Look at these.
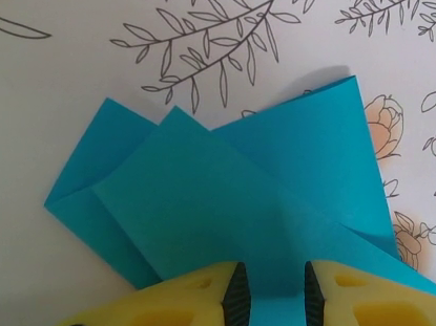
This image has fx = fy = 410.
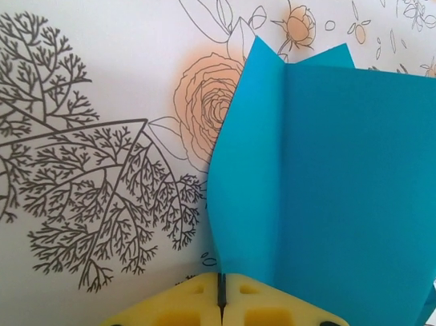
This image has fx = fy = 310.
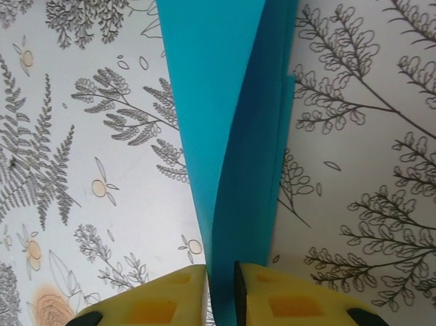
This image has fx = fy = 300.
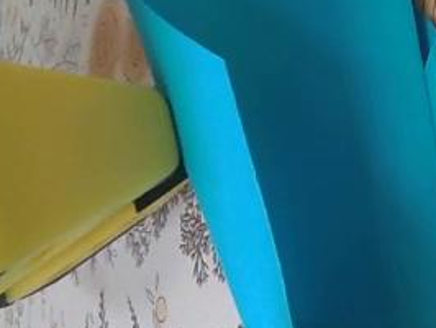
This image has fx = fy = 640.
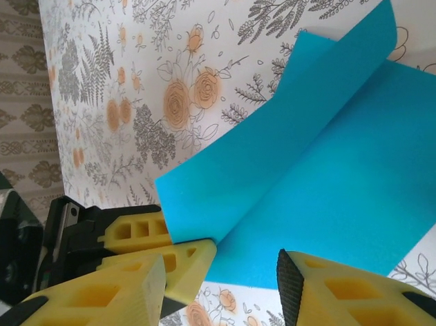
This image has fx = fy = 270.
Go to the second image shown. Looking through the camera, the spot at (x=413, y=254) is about 8.5 cm away.
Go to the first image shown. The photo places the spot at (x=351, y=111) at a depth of 9.7 cm.
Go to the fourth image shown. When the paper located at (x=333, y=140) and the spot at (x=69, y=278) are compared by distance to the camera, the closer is the paper located at (x=333, y=140).
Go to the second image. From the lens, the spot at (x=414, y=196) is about 8.3 cm away.
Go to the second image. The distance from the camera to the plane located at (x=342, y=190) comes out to 9.7 cm.
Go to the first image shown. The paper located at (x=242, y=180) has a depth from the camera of 9.1 cm.
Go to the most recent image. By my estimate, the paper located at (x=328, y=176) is 13.1 cm from the camera.
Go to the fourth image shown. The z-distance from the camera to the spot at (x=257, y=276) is 10.8 cm.
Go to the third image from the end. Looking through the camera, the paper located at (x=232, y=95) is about 8.3 cm away.
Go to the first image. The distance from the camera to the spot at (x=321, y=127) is 9.5 cm.
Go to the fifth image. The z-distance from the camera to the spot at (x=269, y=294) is 17.4 cm.
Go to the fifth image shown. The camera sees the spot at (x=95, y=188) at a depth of 43.5 cm.
